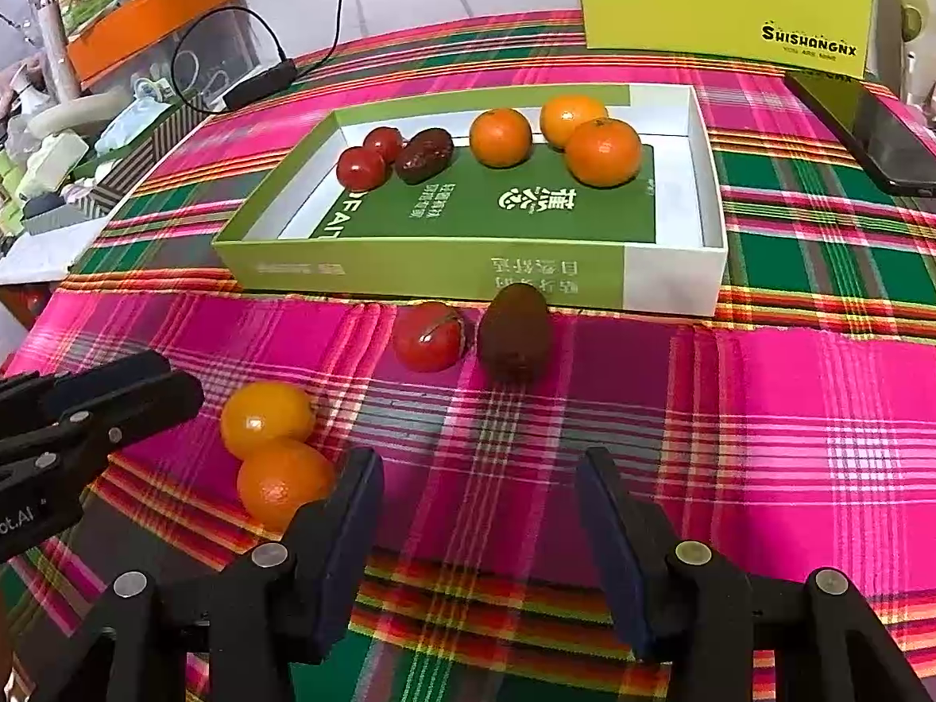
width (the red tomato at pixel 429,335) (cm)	3
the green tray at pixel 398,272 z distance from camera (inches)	8
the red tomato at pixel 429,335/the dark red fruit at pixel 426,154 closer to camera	red tomato
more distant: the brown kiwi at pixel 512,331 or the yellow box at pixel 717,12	yellow box
